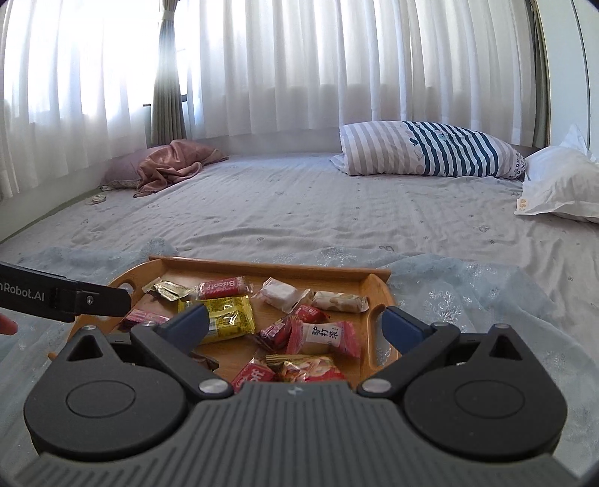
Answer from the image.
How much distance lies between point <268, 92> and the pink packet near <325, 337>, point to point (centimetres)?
They're about 149.6 centimetres apart.
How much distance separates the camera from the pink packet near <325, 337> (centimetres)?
It's roughly 24.3 centimetres from the lens.
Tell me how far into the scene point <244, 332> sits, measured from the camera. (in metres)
0.269 metres or so.
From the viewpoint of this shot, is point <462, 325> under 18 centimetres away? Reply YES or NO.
NO
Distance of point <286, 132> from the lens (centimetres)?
I'd estimate 150.2 centimetres.
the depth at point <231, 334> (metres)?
0.266 metres, roughly.
